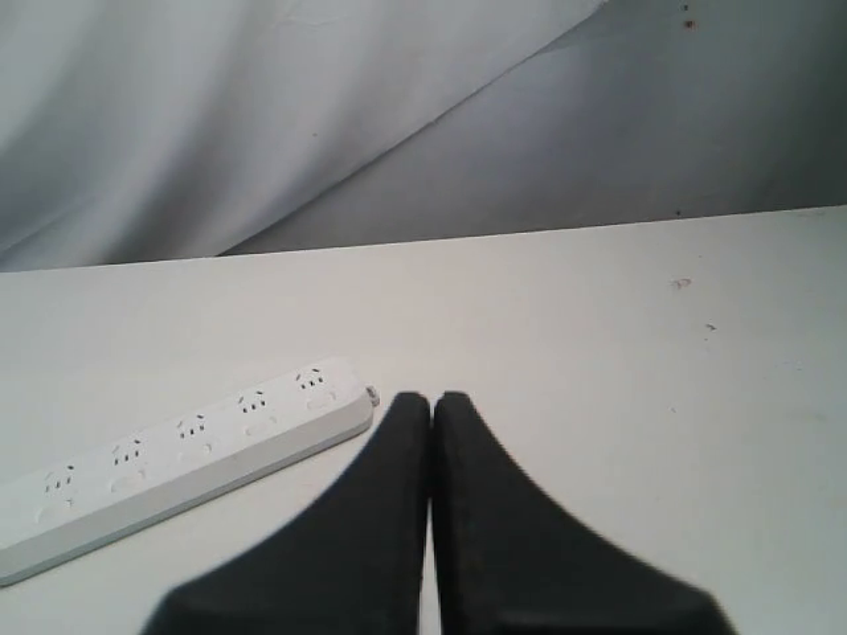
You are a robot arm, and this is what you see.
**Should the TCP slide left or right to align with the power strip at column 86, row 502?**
left

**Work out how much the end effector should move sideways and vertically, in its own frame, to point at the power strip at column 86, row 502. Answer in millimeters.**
205 to the left, 190 down

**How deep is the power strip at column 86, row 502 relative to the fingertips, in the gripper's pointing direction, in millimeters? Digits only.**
235

